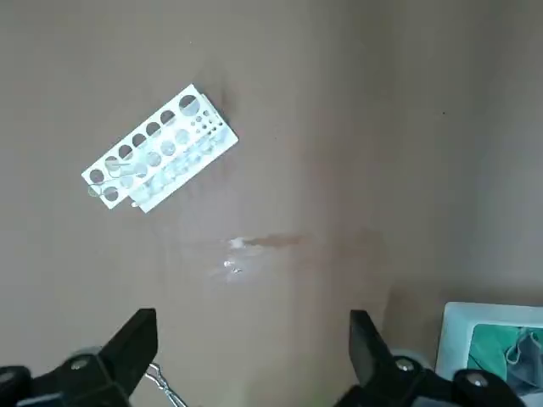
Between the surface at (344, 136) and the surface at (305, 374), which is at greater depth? surface at (305, 374)
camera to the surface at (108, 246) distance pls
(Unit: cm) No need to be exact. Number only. 62
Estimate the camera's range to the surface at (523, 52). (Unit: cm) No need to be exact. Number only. 55
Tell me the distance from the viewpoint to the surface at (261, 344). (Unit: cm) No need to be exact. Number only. 66
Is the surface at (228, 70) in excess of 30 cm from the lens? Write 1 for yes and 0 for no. 1
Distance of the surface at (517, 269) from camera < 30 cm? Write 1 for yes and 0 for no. 0
